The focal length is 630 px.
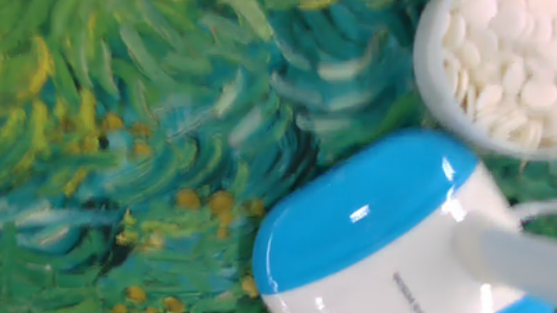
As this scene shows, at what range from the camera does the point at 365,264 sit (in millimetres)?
380

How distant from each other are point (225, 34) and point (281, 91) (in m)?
0.049

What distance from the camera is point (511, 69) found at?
14.84 inches

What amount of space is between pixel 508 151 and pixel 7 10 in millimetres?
306

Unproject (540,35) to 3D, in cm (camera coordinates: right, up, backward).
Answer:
(15.1, 6.9, -37.6)

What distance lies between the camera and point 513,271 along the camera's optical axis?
33.2 cm

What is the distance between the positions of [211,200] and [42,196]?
4.02 inches

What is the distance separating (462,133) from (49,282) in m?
0.266

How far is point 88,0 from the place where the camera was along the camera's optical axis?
378 mm

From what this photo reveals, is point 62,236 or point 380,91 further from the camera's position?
point 380,91

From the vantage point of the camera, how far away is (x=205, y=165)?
390mm

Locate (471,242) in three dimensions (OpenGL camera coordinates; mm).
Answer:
(115, -51, -380)

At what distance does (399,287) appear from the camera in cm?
38.2

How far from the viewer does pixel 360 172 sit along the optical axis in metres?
0.386

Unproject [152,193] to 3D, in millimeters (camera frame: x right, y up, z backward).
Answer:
(-78, -23, -385)

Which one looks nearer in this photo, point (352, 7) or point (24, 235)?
point (24, 235)

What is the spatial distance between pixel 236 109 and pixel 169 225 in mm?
83

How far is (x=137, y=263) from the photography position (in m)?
0.385

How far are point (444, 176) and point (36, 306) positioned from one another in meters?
0.261

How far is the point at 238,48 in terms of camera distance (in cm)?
39.1
